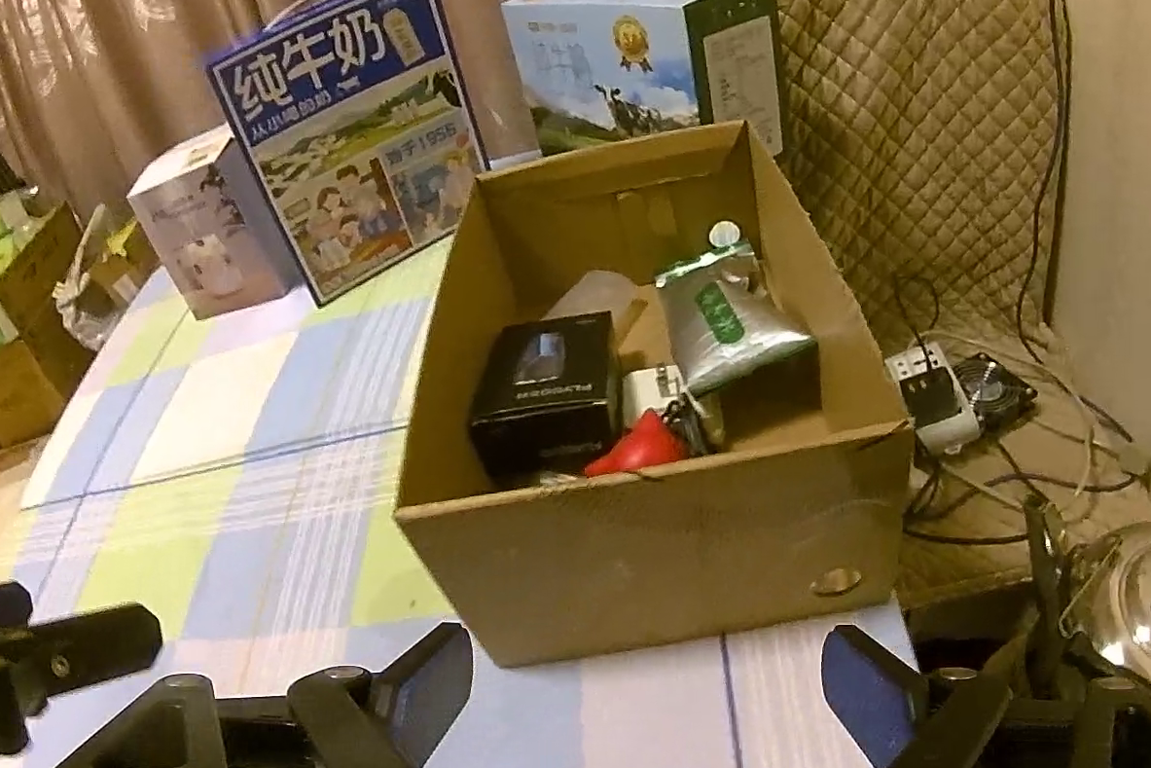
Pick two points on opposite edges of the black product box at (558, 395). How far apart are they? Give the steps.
Real span ≈ 8.6 cm
Endpoints: (472, 407), (619, 387)
Span in the image = √((619 - 472)² + (407 - 387)²) = 148 px
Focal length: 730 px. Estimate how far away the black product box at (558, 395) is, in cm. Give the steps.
Depth = focal length × real span / span in the image = 730 × 8.6 / 148 = 42.4 cm
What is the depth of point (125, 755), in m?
0.063
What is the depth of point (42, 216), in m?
1.157
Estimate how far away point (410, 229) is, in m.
0.685
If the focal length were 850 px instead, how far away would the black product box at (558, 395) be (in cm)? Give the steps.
Depth = focal length × real span / span in the image = 850 × 8.6 / 148 = 49.4 cm
